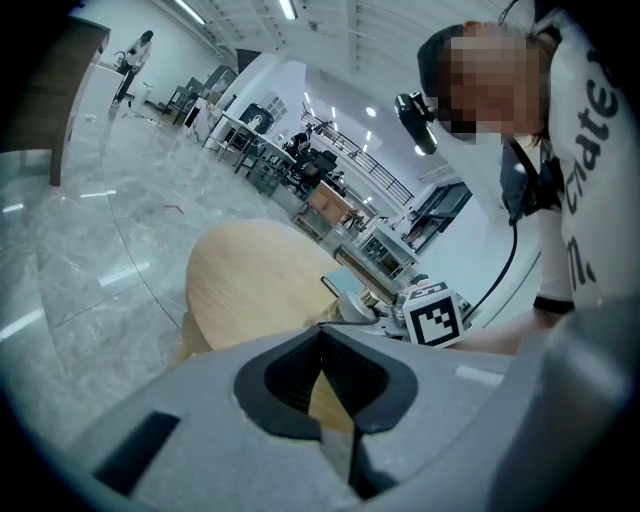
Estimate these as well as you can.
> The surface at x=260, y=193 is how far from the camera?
Roughly 227.4 cm from the viewpoint.
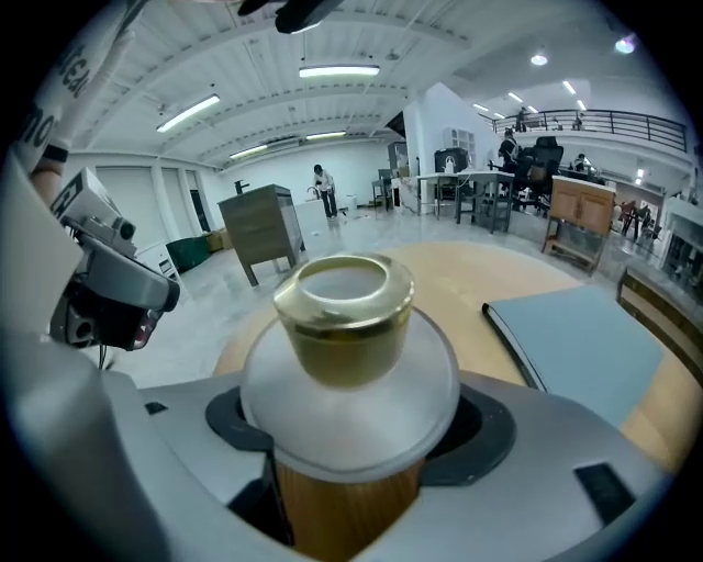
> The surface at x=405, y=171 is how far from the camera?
Roughly 380.8 cm from the viewpoint.
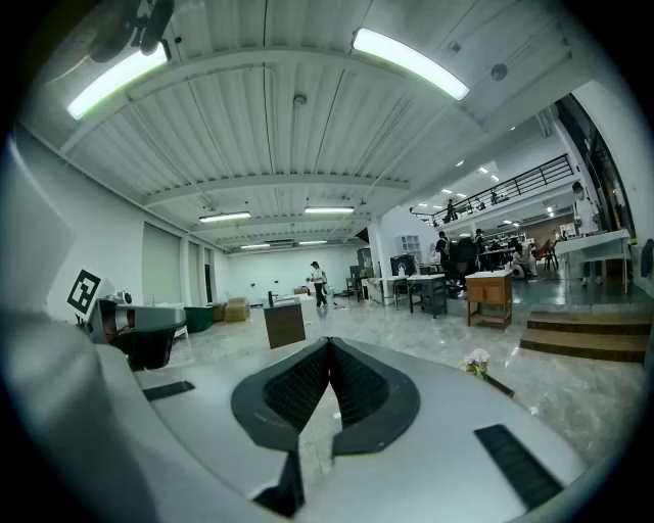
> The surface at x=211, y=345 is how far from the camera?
Roughly 219.4 cm from the viewpoint.
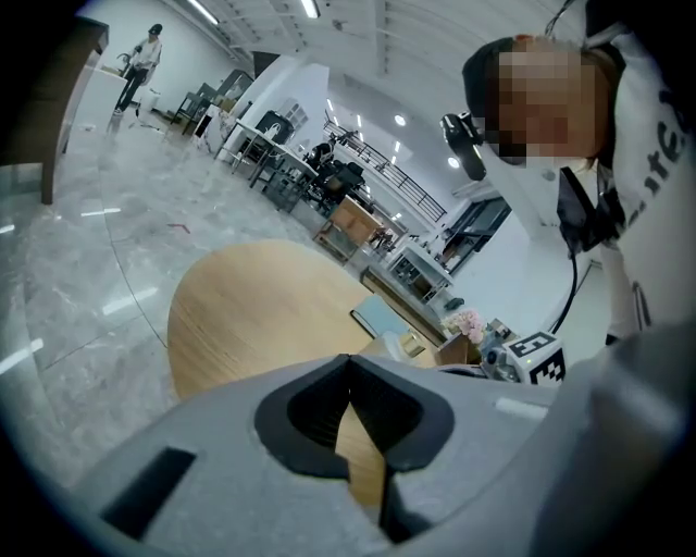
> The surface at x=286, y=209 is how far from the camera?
Roughly 246.1 cm from the viewpoint.
